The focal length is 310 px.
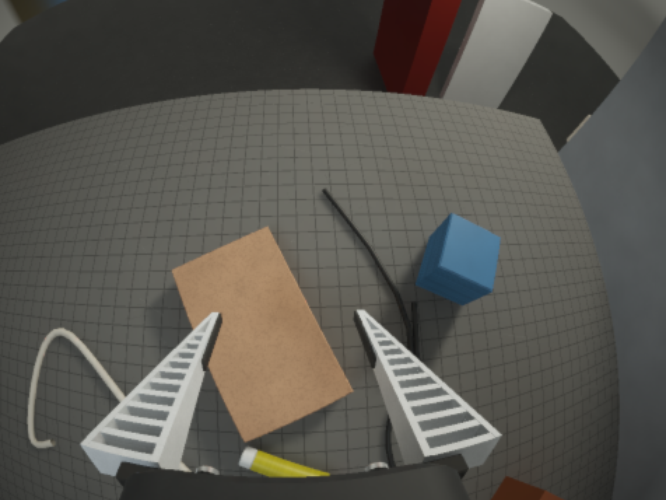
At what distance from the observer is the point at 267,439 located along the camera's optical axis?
19.5 centimetres

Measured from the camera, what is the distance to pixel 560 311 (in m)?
0.262

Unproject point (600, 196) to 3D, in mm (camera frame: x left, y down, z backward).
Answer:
(-463, -89, -381)

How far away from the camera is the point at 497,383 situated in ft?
0.752

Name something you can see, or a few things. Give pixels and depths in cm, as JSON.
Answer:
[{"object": "marker", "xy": [274, 465], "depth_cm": 17.5}, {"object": "cube", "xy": [459, 261], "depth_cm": 21.3}, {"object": "box", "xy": [260, 335], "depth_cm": 20.3}]

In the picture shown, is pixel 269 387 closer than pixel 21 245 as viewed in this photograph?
Yes

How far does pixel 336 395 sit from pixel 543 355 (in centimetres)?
21.2

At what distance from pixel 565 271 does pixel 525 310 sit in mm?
88

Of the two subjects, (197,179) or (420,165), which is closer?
(197,179)

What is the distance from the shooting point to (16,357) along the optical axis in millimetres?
174

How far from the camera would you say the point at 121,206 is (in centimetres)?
25.0

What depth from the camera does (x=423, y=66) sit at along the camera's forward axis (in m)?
1.062

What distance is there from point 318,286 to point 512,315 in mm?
187

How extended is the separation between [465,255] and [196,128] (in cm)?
29.4

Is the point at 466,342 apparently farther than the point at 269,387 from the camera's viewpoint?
Yes

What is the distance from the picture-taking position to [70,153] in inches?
10.56

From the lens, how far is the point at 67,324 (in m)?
0.200

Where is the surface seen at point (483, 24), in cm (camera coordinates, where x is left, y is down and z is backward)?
(-68.7, -96.8, -97.6)
